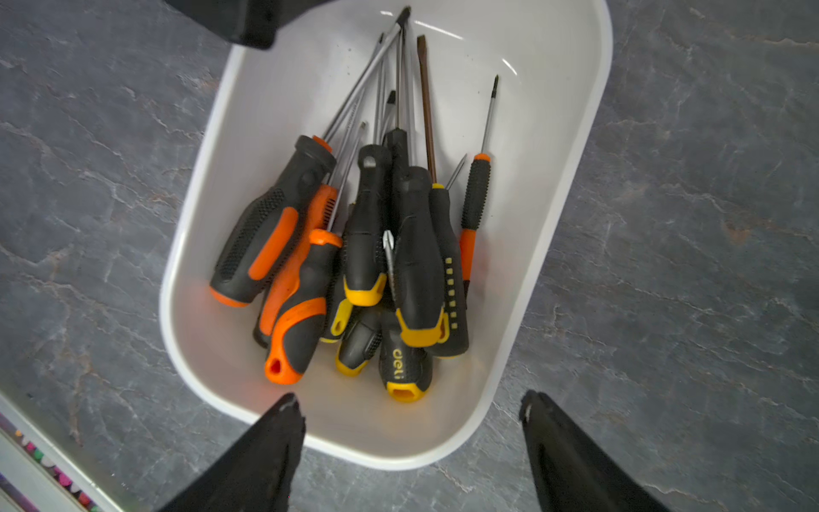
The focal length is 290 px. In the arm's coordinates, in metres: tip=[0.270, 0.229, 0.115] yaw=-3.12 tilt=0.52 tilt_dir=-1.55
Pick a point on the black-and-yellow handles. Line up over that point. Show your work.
Black-and-yellow handles: at (405, 368)
Where the gripper would land: (411, 353)
Offset right in the picture ≈ -0.004 m
Offset up in the picture ≈ -0.009 m
Picture right, in the arm's axes = (cos(yaw), sin(yaw)) = (cos(-3.12), sin(-3.12)) = (-1.000, -0.022)
Picture up, in the arm's axes = (-sin(yaw), cos(yaw)) = (0.022, -1.000)
Move = offset right · picture right + offset up · picture up = -0.004 · (-1.000, -0.022) + (-0.009) · (0.022, -1.000) = (0.004, 0.009) m
Target = tip + move = (0.270, 0.229) + (0.004, 0.009) = (0.274, 0.238) m
Distance to move = √(0.004² + 0.009²) = 0.010 m
Lined up before moving (within 0.02 m)? 0.010 < 0.02, so yes
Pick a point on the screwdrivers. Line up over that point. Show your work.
Screwdrivers: at (377, 248)
Where the gripper would land: (411, 353)
Offset right in the picture ≈ -0.020 m
Offset up in the picture ≈ 0.054 m
Picture right, in the arm's axes = (cos(yaw), sin(yaw)) = (cos(-3.12), sin(-3.12)) = (-1.000, -0.022)
Picture up, in the arm's axes = (-sin(yaw), cos(yaw)) = (0.022, -1.000)
Move = offset right · picture right + offset up · picture up = -0.020 · (-1.000, -0.022) + 0.054 · (0.022, -1.000) = (0.021, -0.054) m
Target = tip + move = (0.270, 0.229) + (0.021, -0.054) = (0.291, 0.175) m
Distance to move = √(0.021² + (-0.054)²) = 0.058 m
Lined up before moving (within 0.02 m)? 0.058 ≥ 0.02, so no
